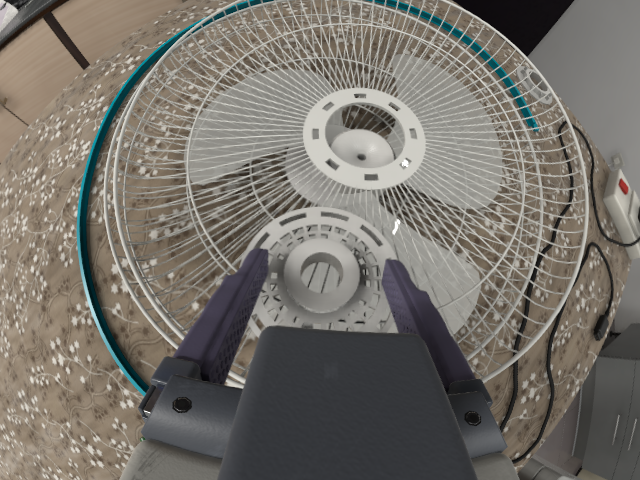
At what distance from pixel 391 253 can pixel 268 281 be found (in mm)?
86

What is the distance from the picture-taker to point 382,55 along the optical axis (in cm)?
32.2

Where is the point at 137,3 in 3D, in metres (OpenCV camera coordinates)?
(-0.607, -0.786, 0.534)

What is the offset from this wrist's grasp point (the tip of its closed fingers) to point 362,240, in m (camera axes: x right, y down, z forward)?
(0.026, -0.016, 0.024)

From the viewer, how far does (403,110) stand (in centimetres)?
23.8

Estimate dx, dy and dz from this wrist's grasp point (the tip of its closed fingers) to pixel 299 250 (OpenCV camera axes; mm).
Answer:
(-16, -10, 3)

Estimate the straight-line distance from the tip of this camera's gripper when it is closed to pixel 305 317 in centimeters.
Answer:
3.5

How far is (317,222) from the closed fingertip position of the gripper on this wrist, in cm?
4.1

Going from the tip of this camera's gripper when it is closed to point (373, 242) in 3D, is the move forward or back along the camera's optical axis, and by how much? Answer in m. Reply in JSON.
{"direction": "forward", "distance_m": 0.024}

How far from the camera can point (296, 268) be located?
16.6cm

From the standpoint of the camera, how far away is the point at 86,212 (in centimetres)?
25.3

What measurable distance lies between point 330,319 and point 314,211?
7.8 cm

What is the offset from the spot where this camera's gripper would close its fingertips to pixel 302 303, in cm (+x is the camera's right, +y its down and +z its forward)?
(-1.4, 2.0, -1.0)

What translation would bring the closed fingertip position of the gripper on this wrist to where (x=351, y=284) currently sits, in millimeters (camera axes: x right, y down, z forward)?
(15, 10, -5)

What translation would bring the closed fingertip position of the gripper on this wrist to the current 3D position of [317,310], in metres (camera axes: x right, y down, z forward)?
(-0.005, 0.025, -0.009)

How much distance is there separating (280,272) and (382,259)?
70mm

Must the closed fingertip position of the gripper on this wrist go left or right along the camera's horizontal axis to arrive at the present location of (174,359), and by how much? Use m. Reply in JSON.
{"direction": "left", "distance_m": 0.047}

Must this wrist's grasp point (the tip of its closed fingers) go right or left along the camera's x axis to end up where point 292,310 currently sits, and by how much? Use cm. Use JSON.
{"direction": "left", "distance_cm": 2.1}

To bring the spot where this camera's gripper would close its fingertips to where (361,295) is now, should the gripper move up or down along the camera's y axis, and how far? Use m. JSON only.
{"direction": "down", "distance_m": 0.020}

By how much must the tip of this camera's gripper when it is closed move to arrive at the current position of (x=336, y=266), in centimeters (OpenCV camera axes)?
(0.7, 0.1, 1.3)
